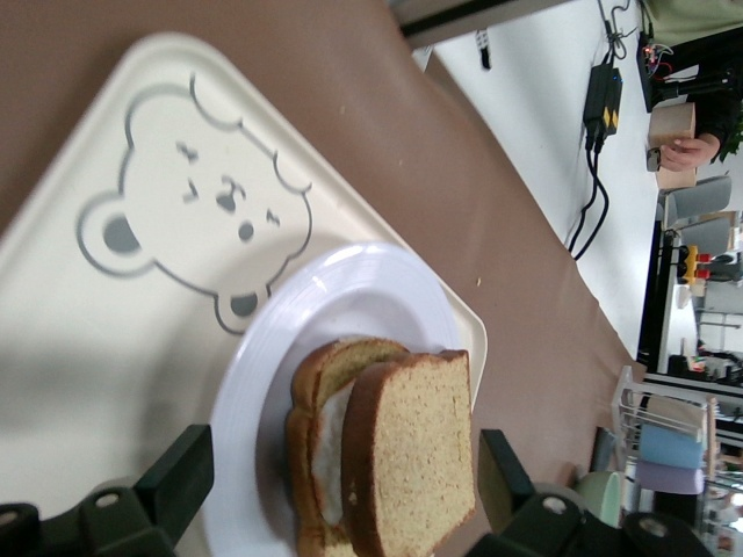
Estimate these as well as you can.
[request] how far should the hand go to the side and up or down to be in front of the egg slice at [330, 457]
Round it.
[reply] 1 centimetre left / 4 centimetres down.
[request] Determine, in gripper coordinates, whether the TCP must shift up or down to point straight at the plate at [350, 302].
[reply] Move up.
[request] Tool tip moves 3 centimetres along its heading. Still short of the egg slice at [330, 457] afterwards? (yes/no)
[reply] Yes.
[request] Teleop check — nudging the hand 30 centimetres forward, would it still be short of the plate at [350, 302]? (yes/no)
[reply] No.
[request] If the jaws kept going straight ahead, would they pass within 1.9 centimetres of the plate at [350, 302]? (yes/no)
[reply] No.
